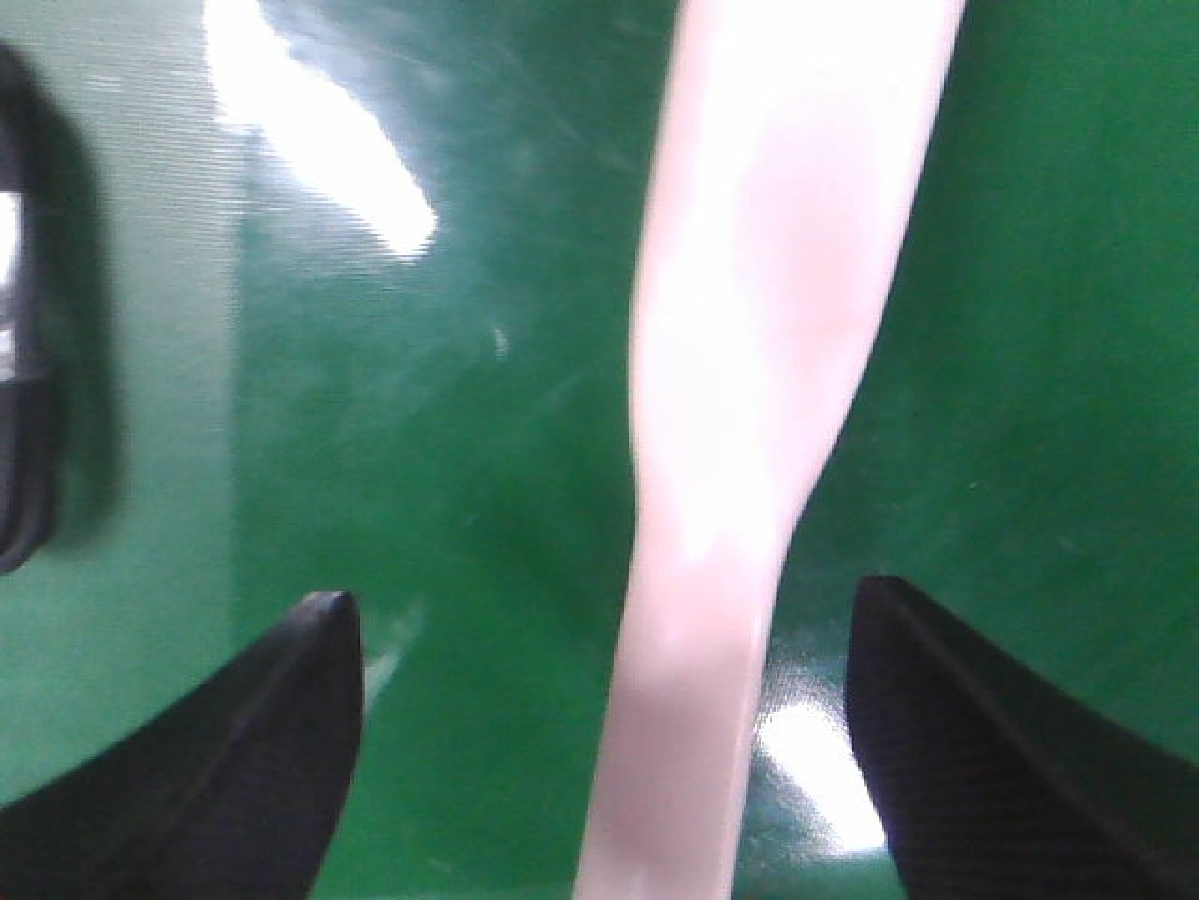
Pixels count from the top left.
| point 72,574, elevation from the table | 0.000 metres |
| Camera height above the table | 0.197 metres |
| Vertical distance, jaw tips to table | 0.089 metres |
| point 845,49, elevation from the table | 0.054 metres |
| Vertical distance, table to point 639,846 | 0.071 metres |
